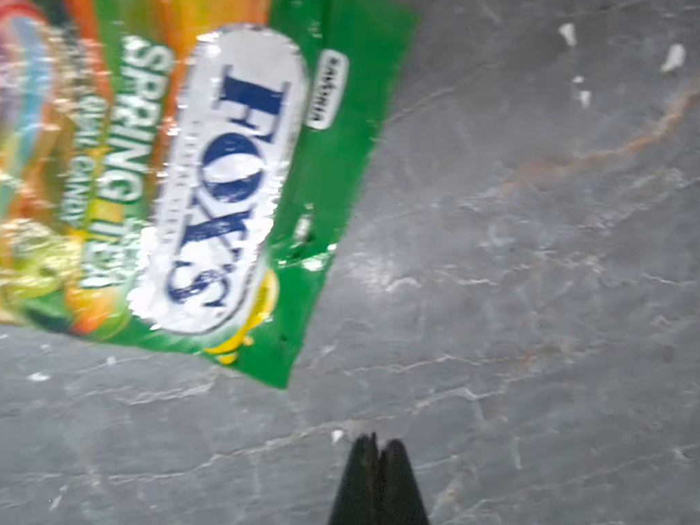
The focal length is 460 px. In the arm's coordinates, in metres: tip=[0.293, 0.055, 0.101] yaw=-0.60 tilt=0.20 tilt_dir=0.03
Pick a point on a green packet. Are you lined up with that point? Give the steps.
Green packet: pixel (68, 119)
Where the gripper would land: (338, 246)
Offset right in the image ≈ -0.073 m
Offset up in the image ≈ 0.055 m
Image right, in the arm's axes = (cos(yaw), sin(yaw)) = (cos(-0.60), sin(-0.60)) = (0.825, -0.565)
Image up, in the arm's axes = (-sin(yaw), cos(yaw)) = (0.565, 0.825)
Move = offset right × image right + offset up × image up = -0.073 × (0.825, -0.565) + 0.055 × (0.565, 0.825) = (-0.029, 0.087) m
New position = tip + move = (0.293, 0.055) + (-0.029, 0.087) = (0.264, 0.142) m
Distance to move = √((-0.029)² + 0.087²) = 0.092 m
Lined up (within 0.02 m)? 0.092 ≥ 0.02, so no
